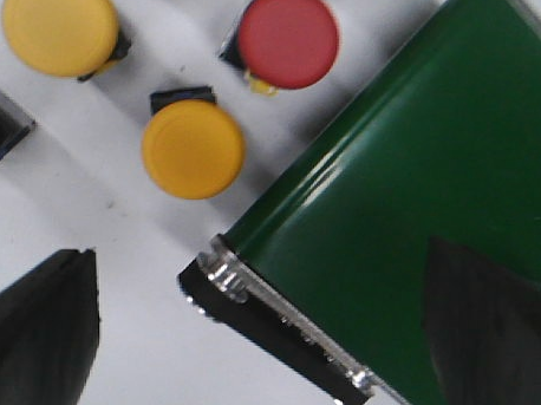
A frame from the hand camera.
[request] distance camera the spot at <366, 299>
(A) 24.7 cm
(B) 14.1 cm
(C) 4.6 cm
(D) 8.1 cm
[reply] (A) 24.7 cm
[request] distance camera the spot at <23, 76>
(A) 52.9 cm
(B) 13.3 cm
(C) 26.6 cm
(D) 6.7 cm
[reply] (C) 26.6 cm
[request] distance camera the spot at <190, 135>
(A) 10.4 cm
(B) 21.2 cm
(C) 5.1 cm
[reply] (B) 21.2 cm
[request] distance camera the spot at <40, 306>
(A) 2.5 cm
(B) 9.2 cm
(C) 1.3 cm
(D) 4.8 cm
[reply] (B) 9.2 cm
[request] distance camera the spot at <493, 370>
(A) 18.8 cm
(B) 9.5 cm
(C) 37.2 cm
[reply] (B) 9.5 cm
